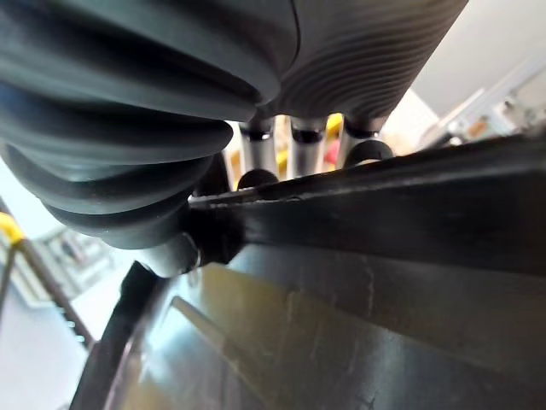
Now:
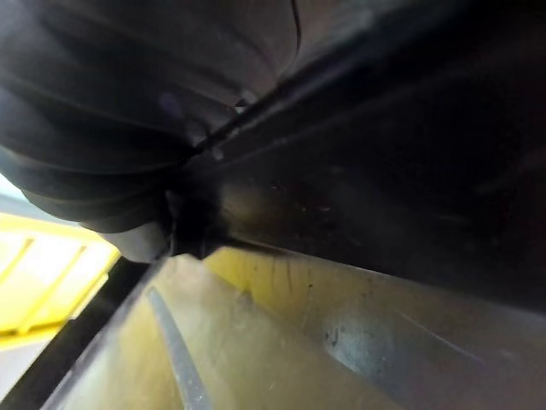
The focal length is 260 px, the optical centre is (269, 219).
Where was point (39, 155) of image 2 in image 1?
on the gripper
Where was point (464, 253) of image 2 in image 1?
on the gripper
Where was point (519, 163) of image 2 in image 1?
on the gripper
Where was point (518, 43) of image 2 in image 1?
on the gripper
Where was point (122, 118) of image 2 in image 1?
on the gripper
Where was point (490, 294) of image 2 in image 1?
on the gripper
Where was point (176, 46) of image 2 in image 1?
on the gripper
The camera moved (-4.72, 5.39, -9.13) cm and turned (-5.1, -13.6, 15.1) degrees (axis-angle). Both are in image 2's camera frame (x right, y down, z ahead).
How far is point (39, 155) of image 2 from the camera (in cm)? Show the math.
Same point in image 1: it moves with the camera, so can't triangulate
Depth ≈ 5.0 cm
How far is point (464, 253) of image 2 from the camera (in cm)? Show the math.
Same point in image 1: it moves with the camera, so can't triangulate
Depth ≈ 8.2 cm
